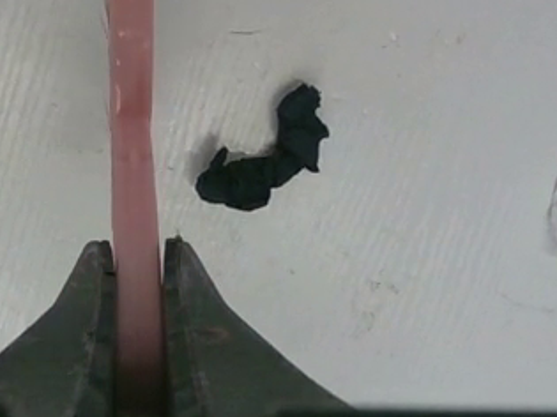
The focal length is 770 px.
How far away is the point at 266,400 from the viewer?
0.077 m

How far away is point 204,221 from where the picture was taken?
0.341 m

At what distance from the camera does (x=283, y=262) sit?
0.354 metres

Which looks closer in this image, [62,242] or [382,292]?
[62,242]

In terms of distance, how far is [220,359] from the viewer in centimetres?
8.8

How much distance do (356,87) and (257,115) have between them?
1.78 inches

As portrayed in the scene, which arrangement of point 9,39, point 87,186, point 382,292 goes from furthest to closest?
point 382,292
point 87,186
point 9,39

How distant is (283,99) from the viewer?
327 millimetres

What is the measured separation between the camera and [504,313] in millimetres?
386

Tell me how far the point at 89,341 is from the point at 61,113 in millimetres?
240

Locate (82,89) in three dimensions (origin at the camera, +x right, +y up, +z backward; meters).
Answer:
(-0.083, 0.050, -0.313)

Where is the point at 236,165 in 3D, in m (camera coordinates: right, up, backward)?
(-0.019, 0.018, -0.326)

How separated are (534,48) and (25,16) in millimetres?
223

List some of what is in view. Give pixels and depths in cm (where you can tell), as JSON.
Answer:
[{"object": "brush", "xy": [129, 71]}, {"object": "black wad", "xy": [271, 163], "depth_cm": 33.0}]

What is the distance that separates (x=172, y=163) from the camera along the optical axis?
1.085 feet

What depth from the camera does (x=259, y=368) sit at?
86 millimetres

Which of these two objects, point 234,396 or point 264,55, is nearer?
point 234,396

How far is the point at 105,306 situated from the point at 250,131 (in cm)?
23.5
